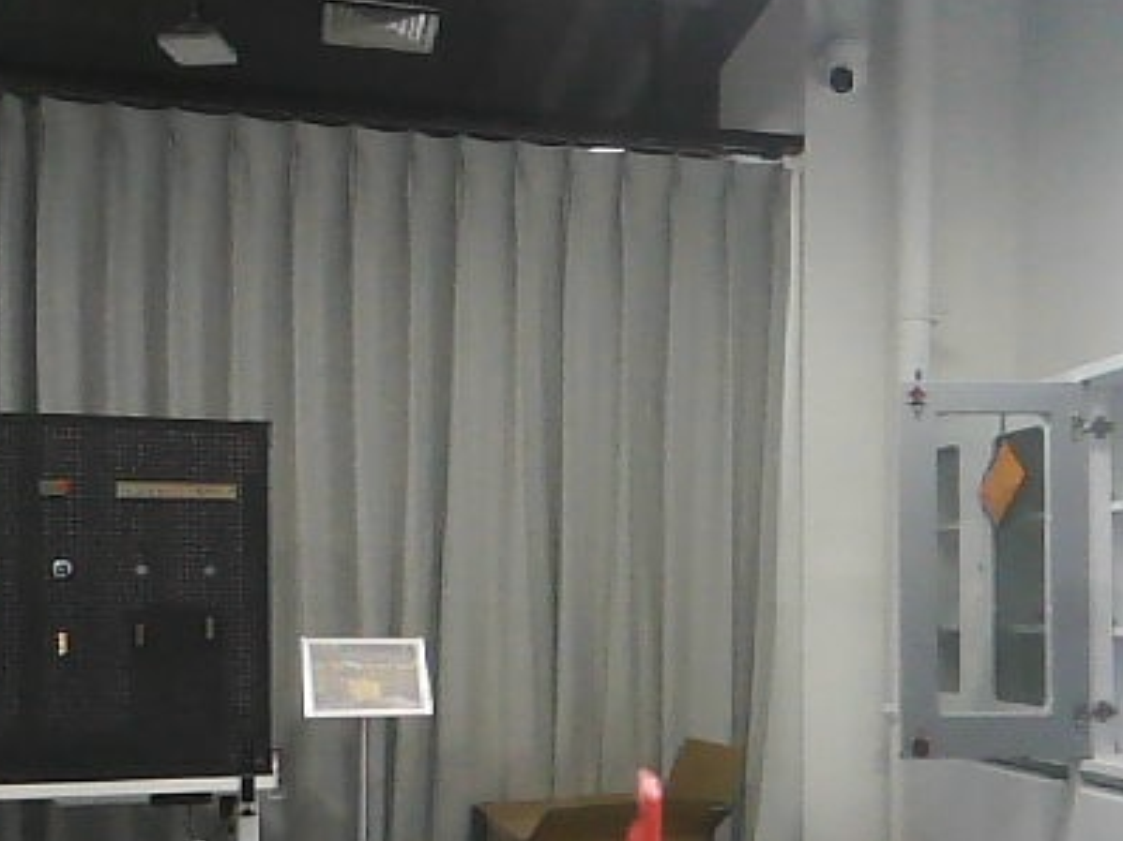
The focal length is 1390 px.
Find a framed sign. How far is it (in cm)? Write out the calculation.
Position in the image: (356, 676)
Edge pixels: (305, 676), (426, 676)
Size in pixels = 426 - 305 = 121 px
Physical size ≈ 27.7 cm
Depth = focal length × physical size / size in pixels = 1390 × 27.7 / 121 = 318.2 cm
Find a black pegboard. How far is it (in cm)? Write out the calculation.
Position in the image: (23, 597)
Edge pixels: (23, 414), (23, 780)
Size in pixels = 780 - 414 = 366 px
Physical size ≈ 74.9 cm
Depth = focal length × physical size / size in pixels = 1390 × 74.9 / 366 = 284.5 cm
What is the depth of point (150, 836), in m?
3.496
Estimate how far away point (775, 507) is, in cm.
392.6
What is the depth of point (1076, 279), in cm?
376.3
